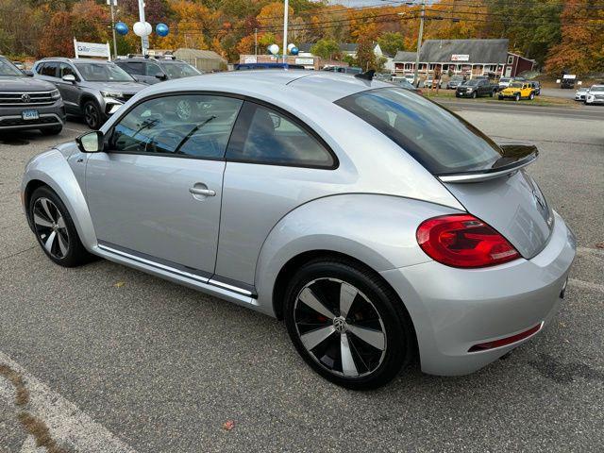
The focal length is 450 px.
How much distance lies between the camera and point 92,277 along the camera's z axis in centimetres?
371

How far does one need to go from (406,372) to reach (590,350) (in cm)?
116

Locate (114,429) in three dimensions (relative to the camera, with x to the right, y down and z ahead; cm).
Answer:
(-89, 97, 217)

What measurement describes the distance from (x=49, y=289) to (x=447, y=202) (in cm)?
306

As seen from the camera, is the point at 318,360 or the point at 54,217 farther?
the point at 54,217

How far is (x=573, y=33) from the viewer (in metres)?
71.9

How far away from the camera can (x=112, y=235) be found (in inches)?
131

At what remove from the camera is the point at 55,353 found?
2.74 meters

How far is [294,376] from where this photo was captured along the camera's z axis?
2559 millimetres

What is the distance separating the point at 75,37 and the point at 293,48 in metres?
38.5

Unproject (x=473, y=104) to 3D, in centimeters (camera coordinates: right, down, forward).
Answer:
(1099, -784, 2920)

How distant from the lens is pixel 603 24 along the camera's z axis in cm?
6731

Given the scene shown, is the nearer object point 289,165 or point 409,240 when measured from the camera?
point 409,240

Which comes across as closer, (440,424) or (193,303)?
(440,424)

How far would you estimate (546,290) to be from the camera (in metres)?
2.10

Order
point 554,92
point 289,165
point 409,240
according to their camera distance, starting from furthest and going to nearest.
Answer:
1. point 554,92
2. point 289,165
3. point 409,240

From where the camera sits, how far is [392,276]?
204 cm

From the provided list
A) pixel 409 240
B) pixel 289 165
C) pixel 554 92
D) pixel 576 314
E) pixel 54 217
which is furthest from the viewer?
pixel 554 92

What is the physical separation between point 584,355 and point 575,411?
558mm

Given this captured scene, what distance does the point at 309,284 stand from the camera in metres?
2.34

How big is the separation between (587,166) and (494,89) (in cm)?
3678

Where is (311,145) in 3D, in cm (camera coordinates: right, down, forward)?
(5, -43, 240)

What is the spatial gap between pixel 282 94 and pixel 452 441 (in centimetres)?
196
